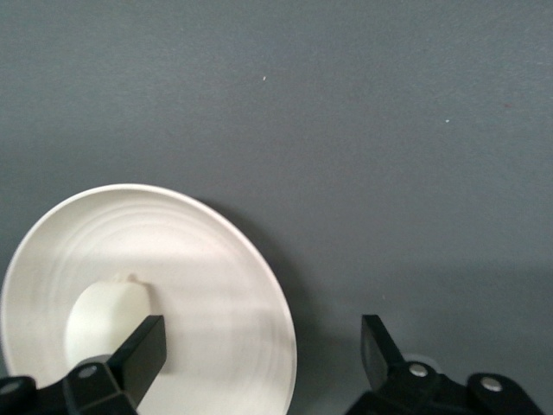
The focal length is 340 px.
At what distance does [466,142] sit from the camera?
186mm

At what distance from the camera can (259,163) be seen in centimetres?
20.6

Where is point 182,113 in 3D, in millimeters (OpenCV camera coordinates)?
(-60, -60, 210)

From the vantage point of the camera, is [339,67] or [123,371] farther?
[339,67]

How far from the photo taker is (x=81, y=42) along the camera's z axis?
0.705 ft

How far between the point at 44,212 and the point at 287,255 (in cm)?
17.3

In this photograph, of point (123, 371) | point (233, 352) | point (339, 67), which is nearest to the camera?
point (123, 371)

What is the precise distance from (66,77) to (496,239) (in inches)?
11.26

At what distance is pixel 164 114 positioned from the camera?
8.33 inches

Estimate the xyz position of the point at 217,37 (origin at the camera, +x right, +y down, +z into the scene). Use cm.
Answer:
(-3.7, -10.4, 20.1)

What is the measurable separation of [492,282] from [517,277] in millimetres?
13

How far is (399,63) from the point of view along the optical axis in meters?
0.187

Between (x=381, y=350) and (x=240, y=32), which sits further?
(x=240, y=32)

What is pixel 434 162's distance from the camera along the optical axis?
0.190m

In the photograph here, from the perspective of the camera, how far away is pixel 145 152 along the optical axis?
21.6cm

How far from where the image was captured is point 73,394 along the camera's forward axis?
0.097 m

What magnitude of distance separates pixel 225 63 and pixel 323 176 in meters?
0.091

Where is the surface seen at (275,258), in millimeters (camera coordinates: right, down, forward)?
(-2, 31, 211)

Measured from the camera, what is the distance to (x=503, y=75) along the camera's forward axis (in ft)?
0.589

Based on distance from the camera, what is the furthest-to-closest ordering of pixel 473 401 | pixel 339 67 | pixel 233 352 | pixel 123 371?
pixel 233 352, pixel 339 67, pixel 123 371, pixel 473 401

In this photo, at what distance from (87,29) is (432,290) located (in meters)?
0.270

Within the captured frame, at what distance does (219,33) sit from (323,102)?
3.00 inches

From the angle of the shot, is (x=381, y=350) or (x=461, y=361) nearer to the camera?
(x=381, y=350)
